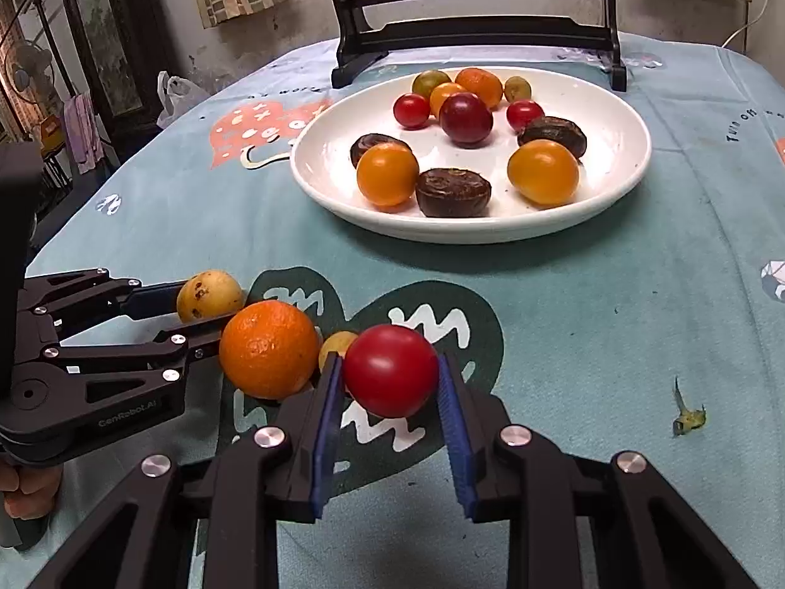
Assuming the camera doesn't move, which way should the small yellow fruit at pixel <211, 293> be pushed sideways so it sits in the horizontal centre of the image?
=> right
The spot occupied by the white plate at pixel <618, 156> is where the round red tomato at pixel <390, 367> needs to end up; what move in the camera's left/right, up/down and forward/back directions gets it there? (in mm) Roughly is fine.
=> 154 to the right, 104 up, 116 forward
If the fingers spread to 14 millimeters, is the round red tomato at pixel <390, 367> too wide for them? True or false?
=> True.
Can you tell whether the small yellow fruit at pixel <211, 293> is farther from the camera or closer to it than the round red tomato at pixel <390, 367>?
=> farther
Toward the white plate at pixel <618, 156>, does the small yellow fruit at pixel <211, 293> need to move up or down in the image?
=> up
